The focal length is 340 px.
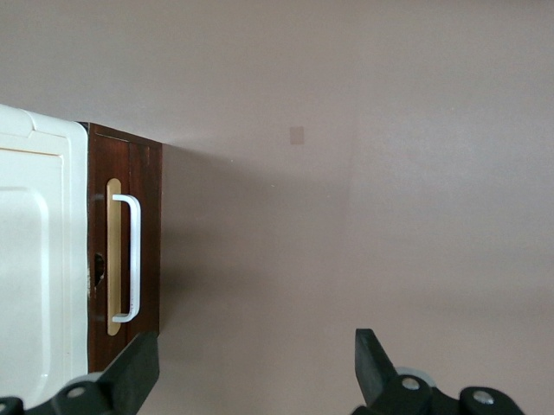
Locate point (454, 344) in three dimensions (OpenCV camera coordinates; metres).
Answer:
(0.303, 0.229, 0.577)

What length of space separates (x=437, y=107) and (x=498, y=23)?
152mm

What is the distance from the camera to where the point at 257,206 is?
0.57 m

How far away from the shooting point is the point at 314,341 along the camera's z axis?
0.59m

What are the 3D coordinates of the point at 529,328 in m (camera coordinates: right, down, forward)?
(0.424, 0.197, 0.567)

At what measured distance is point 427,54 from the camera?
20.92 inches

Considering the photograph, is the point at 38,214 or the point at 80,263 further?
the point at 80,263

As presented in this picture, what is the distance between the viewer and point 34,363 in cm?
31.4

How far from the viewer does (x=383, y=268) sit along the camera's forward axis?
571 millimetres

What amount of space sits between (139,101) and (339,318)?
507 mm

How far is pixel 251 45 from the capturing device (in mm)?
546

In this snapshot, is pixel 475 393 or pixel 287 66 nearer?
pixel 475 393

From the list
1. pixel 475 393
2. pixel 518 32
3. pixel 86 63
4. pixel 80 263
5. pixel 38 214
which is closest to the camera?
pixel 475 393

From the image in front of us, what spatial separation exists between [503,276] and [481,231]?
8.6 centimetres

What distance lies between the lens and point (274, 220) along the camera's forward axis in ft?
1.88

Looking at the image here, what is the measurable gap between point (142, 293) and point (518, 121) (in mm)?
658

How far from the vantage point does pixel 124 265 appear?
1.524 ft

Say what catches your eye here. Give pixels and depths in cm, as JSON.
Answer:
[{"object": "handle", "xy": [132, 259], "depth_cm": 43.9}]
